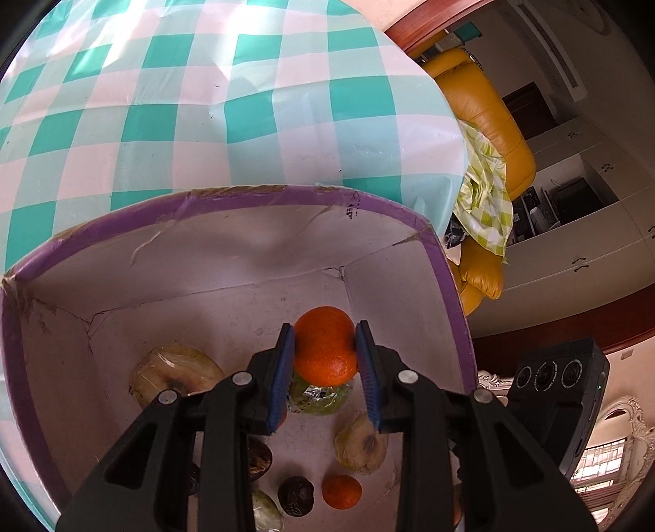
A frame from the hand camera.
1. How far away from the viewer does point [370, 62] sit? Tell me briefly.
Maybe 193 millimeters.
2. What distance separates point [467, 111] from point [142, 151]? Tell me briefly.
1189 millimeters
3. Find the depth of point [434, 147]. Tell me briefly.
Close to 185 millimeters.
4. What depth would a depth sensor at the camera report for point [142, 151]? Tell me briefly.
About 167 millimeters.
